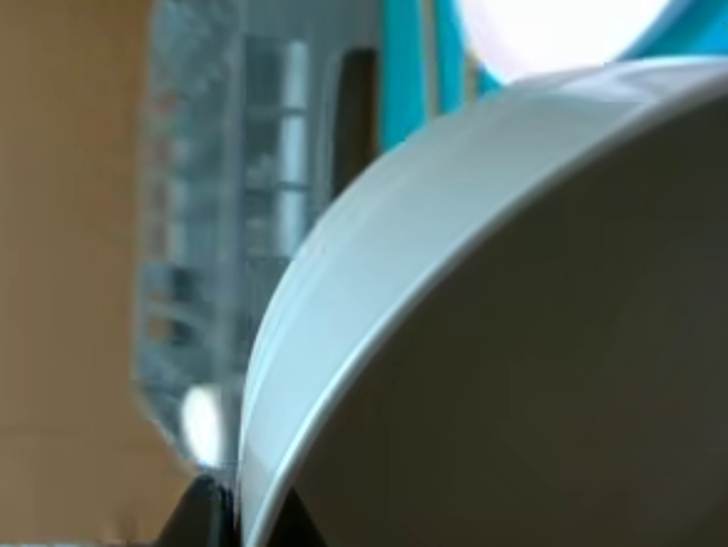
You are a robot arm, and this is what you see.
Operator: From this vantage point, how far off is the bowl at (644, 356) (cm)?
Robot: Around 14.3 cm.
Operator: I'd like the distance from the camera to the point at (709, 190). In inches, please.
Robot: About 5.1 in from the camera.
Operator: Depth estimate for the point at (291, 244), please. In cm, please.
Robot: Around 55.2 cm.
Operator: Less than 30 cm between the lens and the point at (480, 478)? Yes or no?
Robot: yes
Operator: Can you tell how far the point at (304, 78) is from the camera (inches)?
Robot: Estimated at 21.7 in.
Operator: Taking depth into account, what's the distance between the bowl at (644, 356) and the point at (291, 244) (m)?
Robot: approx 0.421 m
